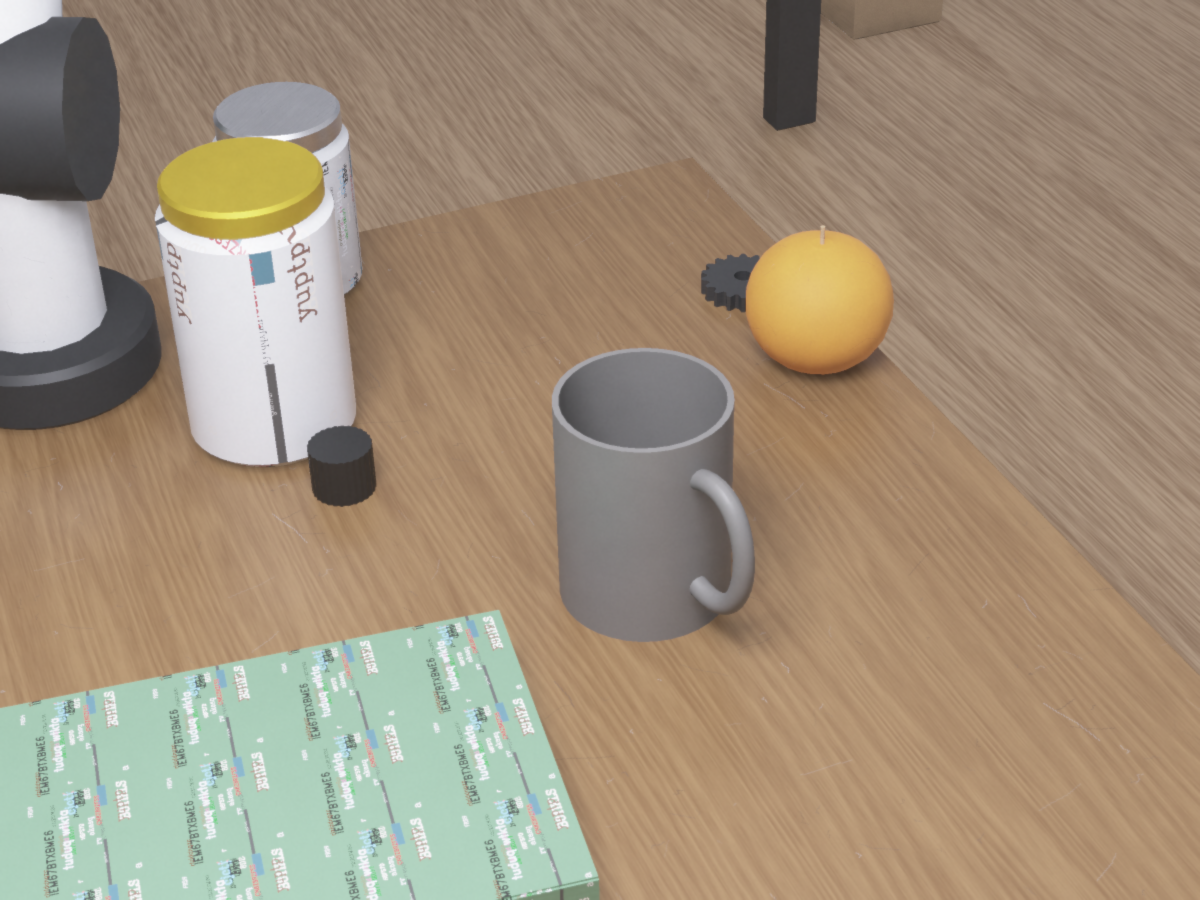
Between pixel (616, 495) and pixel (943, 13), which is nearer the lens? Pixel (616, 495).
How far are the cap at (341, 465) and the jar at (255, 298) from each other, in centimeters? About 9.4 cm.
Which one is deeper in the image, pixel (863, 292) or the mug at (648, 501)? Pixel (863, 292).
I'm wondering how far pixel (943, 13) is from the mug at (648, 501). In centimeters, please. About 283.7 cm.
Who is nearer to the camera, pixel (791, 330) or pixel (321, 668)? Pixel (321, 668).
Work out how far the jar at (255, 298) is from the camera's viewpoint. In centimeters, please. About 101.3 cm.
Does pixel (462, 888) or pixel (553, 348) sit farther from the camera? Pixel (553, 348).
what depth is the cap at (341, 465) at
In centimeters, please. About 103.7 cm.
